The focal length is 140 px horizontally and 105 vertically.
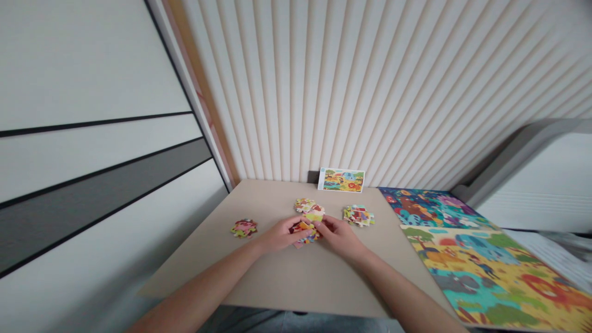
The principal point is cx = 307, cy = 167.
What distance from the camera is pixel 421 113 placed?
418 mm

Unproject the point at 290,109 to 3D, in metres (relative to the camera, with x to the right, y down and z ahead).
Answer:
(-0.051, -0.231, 0.431)

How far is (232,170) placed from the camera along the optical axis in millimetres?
600

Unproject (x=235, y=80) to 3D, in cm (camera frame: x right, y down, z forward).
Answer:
(-19.5, -31.2, 38.9)

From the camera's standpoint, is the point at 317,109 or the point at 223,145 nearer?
the point at 317,109

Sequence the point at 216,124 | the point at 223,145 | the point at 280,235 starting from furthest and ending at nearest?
1. the point at 223,145
2. the point at 216,124
3. the point at 280,235

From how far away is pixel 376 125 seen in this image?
0.449 meters

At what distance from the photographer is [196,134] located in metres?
0.433

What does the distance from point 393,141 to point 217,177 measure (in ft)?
2.248

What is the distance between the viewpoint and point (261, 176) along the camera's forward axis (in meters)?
0.619

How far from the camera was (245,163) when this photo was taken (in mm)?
578

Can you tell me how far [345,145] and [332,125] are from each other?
0.340 ft

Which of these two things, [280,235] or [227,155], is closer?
[280,235]

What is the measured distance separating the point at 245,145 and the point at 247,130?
7.3 cm

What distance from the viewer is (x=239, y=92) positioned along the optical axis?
0.405 metres

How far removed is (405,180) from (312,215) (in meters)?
0.463

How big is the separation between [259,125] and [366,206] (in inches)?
20.38

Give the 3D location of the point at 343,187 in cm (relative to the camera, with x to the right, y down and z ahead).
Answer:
(14.2, 10.5, 57.2)

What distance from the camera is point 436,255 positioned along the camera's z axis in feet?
1.160

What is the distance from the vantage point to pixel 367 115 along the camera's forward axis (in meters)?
0.432

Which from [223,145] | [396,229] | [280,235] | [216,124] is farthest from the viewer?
[223,145]

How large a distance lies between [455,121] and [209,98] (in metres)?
0.736

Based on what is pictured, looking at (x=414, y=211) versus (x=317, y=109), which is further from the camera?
(x=414, y=211)
